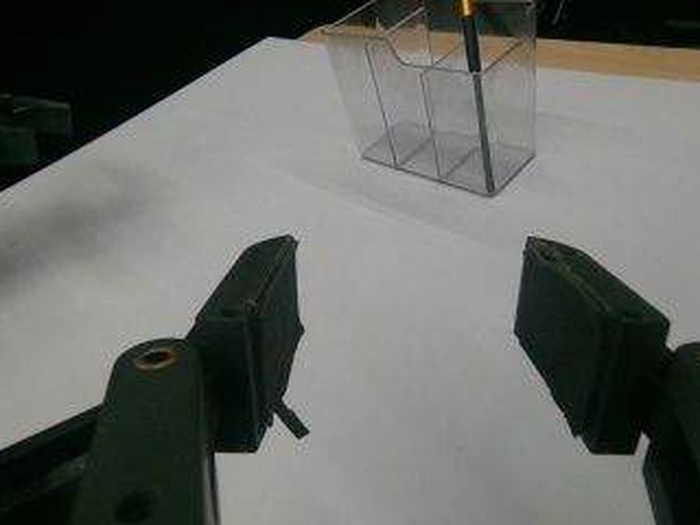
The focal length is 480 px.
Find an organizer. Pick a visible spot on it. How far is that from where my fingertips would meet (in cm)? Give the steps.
Where the fingertips would meet: at (408, 289), depth: about 11.2 cm
Organizer: at (440, 114), depth: about 29.1 cm
Ahead = object depth - fingertip depth = 29.1 - 11.2 = 17.9 cm
Right of the fingertips: about 3.4 cm
Down from the fingertips: about -9.7 cm
Distance = sqrt(ahead^2 + right^2 + down^2) = sqrt(17.9^2 + 3.4^2 + (-9.7)^2) = 20.6 cm
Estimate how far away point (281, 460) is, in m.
0.22
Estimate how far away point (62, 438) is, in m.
0.06
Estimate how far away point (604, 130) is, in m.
0.33
